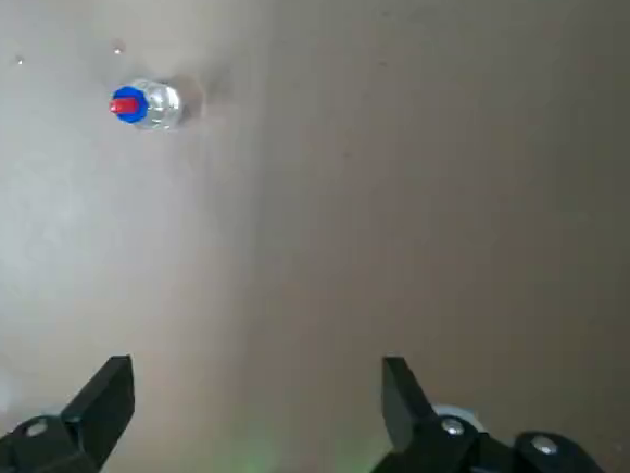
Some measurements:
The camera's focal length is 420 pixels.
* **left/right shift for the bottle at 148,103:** left 13.0 cm
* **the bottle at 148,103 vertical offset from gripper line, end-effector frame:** up 13.4 cm
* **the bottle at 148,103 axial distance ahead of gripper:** 28.7 cm
